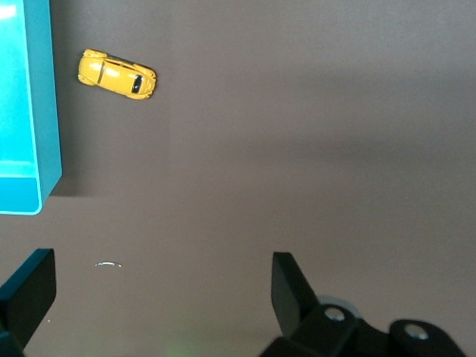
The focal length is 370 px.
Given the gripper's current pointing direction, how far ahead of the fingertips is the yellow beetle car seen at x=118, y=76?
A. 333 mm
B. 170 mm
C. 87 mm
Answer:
A
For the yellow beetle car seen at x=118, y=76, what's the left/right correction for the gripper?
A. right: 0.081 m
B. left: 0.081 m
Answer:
B
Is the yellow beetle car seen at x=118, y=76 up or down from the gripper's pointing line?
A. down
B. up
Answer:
B
